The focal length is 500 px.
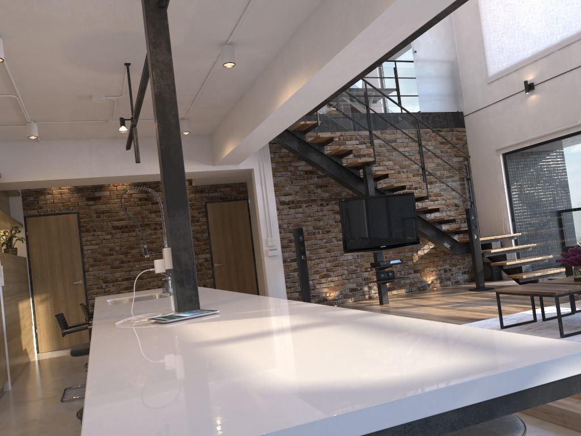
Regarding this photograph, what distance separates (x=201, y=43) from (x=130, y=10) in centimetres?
76

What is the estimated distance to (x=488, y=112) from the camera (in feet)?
27.2

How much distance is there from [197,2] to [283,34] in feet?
2.91

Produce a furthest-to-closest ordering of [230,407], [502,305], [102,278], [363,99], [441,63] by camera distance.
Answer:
1. [441,63]
2. [102,278]
3. [363,99]
4. [502,305]
5. [230,407]

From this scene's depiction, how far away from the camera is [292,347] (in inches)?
45.2

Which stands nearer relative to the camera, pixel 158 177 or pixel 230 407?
pixel 230 407

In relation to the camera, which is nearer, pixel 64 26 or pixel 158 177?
pixel 64 26

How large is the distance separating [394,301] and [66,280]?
5074 millimetres

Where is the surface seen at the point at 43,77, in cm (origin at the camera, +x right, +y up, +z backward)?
(-215, 129, -438)

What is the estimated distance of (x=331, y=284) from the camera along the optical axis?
25.0ft

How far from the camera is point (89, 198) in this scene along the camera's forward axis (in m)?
8.16

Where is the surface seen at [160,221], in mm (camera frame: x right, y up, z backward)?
(-2208, 78, -8531)

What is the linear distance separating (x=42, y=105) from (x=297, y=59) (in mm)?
2751

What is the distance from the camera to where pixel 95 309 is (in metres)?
3.04

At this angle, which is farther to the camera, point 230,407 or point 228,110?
point 228,110

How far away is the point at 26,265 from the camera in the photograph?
7570 mm

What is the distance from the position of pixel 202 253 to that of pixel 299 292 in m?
2.17

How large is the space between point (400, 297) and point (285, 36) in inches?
183

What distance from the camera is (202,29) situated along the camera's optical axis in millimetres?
3828

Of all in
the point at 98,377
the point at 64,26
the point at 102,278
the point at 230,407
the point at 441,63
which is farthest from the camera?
the point at 441,63

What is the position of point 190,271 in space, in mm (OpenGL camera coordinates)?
(-455, -209, -2288)

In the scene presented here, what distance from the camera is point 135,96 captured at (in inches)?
203

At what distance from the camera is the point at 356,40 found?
3.26 m
